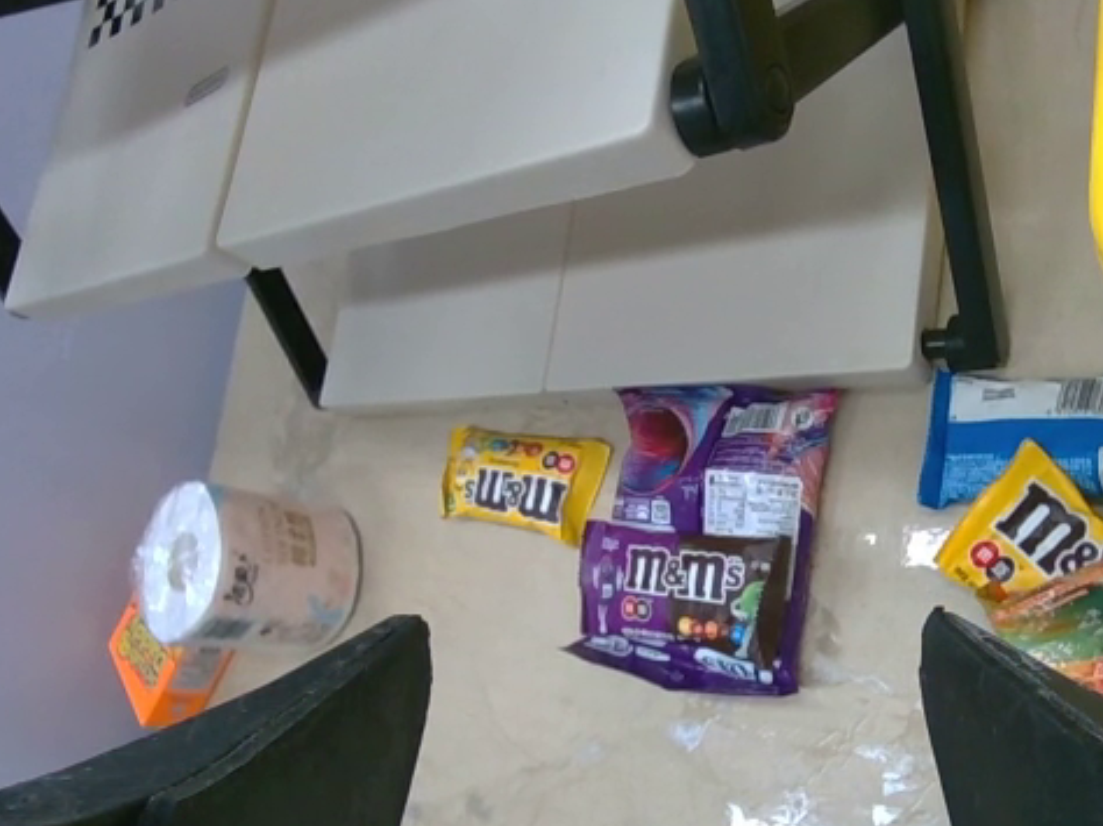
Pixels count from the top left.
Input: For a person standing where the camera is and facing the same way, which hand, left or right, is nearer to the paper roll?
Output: left
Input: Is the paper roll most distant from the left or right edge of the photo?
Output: right
